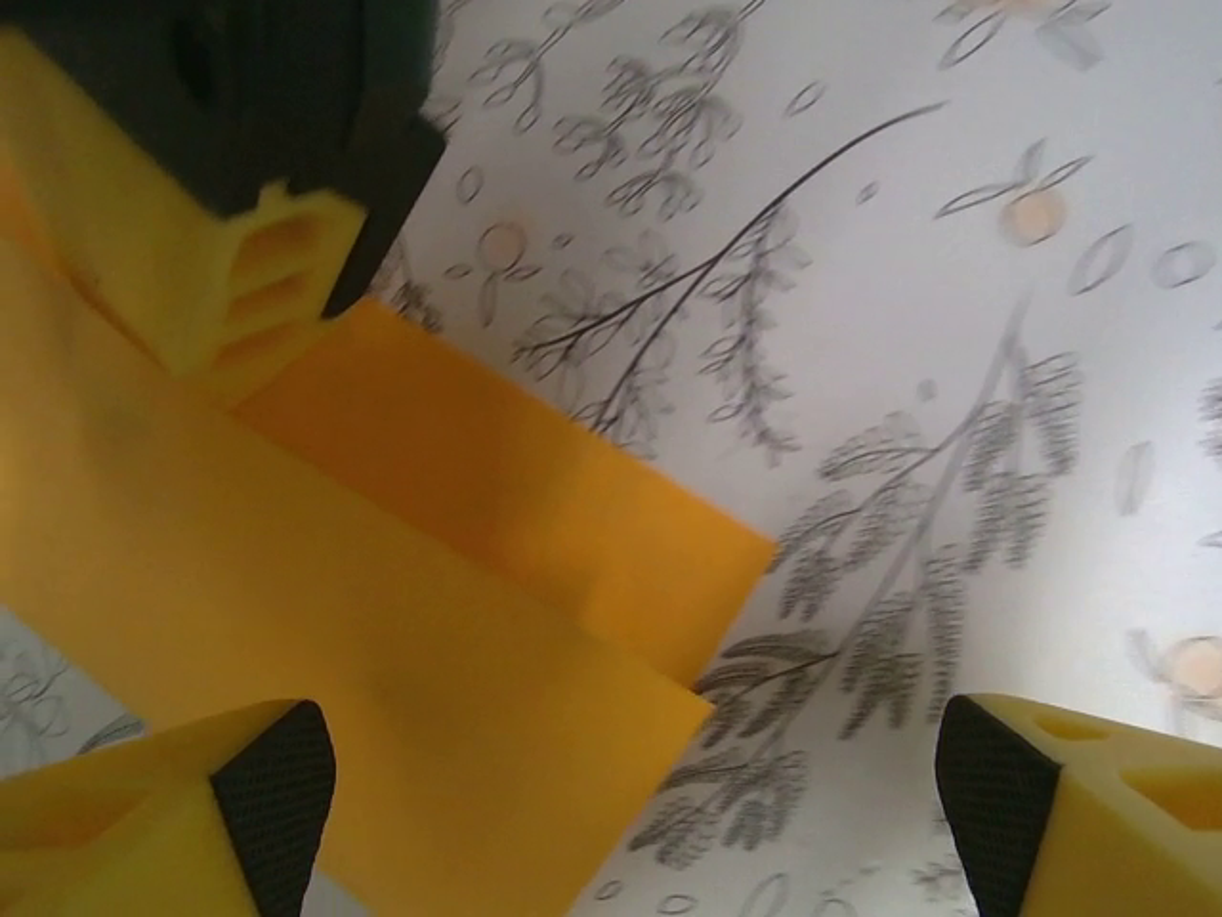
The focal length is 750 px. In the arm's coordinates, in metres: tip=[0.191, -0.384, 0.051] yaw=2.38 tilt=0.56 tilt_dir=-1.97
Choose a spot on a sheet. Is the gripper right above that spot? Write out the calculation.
Sheet: pixel (867, 262)
Going straight down, the gripper lands at: (675, 671)
Error right in the picture ≈ 0.034 m
Error up in the picture ≈ 0.069 m
Picture right, in the arm's axes = (cos(yaw), sin(yaw)) = (cos(2.38), sin(2.38)) = (-0.724, 0.690)
Picture up, in the arm's axes = (-sin(yaw), cos(yaw)) = (-0.690, -0.724)
Move = error right × picture right + error up × picture up = 0.034 × (-0.724, 0.690) + 0.069 × (-0.690, -0.724) = (-0.072, -0.026) m
Goal = tip + move = (0.191, -0.384) + (-0.072, -0.026) = (0.119, -0.410) m
Distance to move = √((-0.072)² + (-0.026)²) = 0.077 m
Lined up (within 0.02 m)? 0.077 ≥ 0.02, so no
